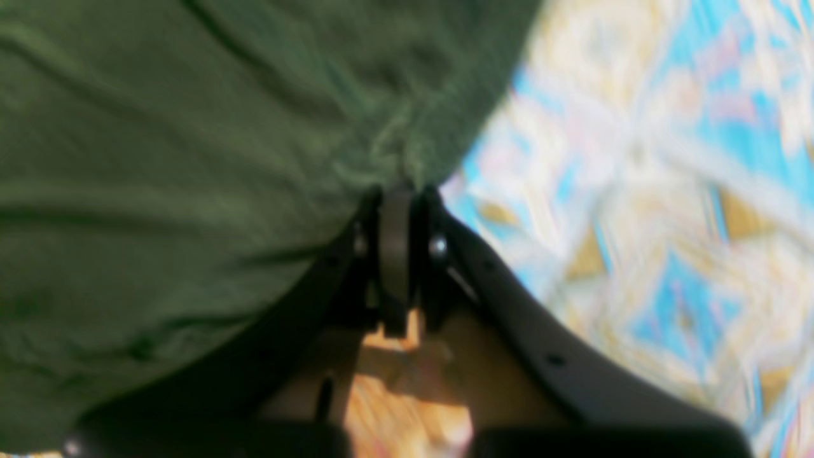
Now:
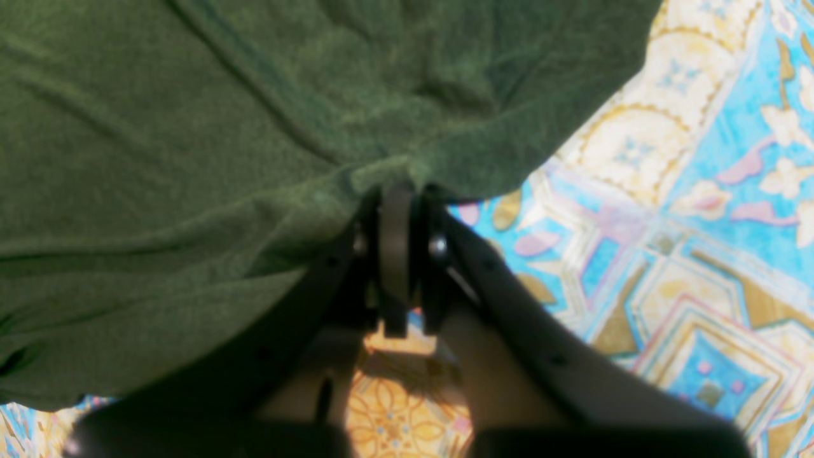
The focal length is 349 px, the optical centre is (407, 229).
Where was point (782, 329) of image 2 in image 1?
[767, 242]
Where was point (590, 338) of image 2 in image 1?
[556, 261]
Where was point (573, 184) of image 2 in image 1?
[538, 89]
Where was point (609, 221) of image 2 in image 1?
[577, 129]
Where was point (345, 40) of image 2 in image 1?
out of view
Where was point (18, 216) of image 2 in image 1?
out of view
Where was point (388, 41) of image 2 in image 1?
out of view
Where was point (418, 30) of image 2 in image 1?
out of view
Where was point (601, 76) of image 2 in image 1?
out of view
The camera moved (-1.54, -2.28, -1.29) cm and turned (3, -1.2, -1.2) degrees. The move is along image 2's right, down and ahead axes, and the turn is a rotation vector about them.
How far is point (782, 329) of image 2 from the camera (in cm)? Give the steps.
Match in image 1: (767, 242)
Lens distortion: too large to triangulate
Depth by eye ≈ 11.5 cm
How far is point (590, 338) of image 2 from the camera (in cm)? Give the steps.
Match in image 1: (556, 261)
Lens distortion: small
With the camera's turn undone = (556, 261) rotated by (-3, 1.2, 1.2) degrees = (565, 283)
Disparity in y = 283 - 338 = -55 px
Pixels from centre = 283 - 229 = 54 px
Depth = (focal length · move down - pixels from centre · move ahead) / disparity = (349 · (-2.28) - 54 · (-1.29)) / (-55) = (-795.72 - (-69.66)) / (-55) = -726.06 / (-55) = 13.2 cm
